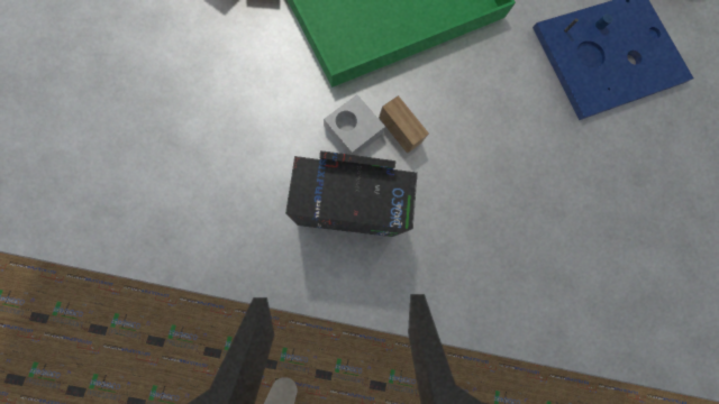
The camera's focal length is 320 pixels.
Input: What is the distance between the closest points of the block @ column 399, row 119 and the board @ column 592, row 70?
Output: roughly 25.6 centimeters
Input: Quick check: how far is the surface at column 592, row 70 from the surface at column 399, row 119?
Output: roughly 34.1 centimeters
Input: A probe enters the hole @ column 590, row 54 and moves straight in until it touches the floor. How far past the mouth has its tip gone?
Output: roughly 0.6 centimeters
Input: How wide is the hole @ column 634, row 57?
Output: roughly 2.7 centimeters
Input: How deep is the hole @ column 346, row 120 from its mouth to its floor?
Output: roughly 1.9 centimeters
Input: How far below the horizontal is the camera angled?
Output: roughly 79°
